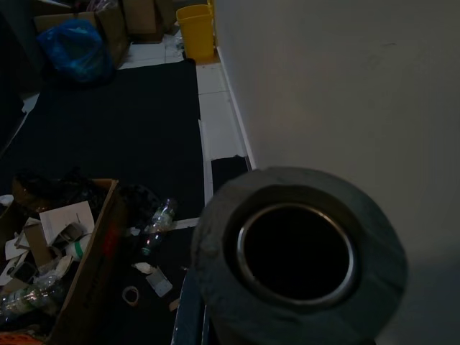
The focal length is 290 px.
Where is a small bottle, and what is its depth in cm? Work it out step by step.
Location: (162, 219)
Edges: (145, 254), (173, 199)
Span in pixels = sqrt((173 - 145)**2 + (254 - 199)**2) = 62 px
True span ~ 19.7 cm
Distance from the camera = focal length * true span / span in pixels = 290 * 19.7 / 62 = 92.1 cm
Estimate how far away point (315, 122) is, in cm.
44.0
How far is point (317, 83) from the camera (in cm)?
41.5
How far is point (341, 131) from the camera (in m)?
0.367
